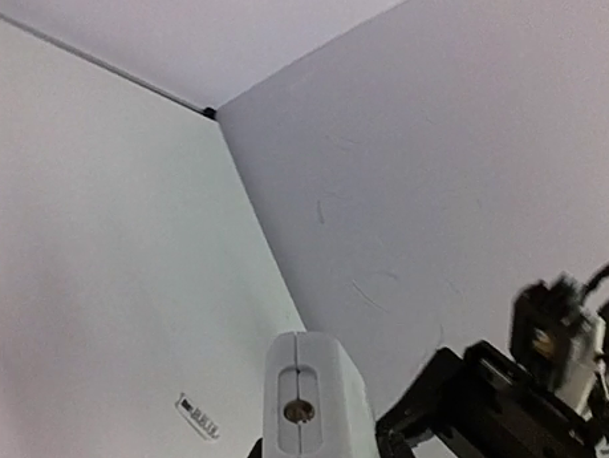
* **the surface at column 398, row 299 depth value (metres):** 0.804
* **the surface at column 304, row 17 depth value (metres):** 0.762
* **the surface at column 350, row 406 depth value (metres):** 0.074
